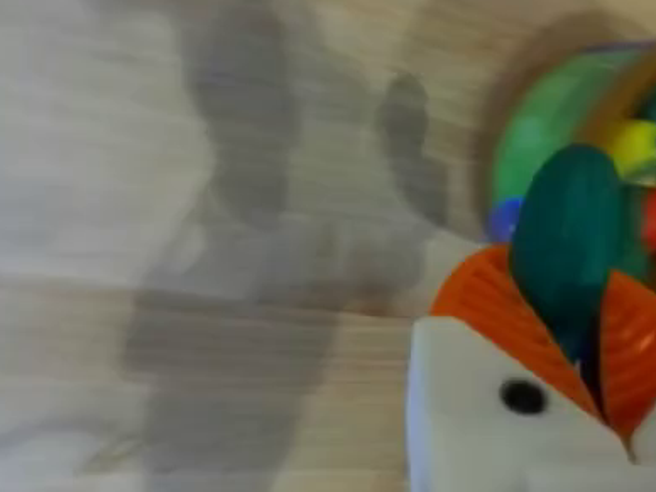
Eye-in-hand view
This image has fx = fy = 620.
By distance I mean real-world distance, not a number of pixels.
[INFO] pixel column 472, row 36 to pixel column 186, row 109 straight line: 14.0 cm
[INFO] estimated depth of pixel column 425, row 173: 30.9 cm
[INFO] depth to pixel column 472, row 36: 29.5 cm
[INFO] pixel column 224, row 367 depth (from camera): 30.5 cm
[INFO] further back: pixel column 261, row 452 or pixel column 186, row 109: pixel column 261, row 452
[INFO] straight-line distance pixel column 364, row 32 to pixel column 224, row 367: 17.1 cm
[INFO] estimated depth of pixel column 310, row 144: 28.6 cm
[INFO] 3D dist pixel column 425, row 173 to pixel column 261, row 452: 16.7 cm
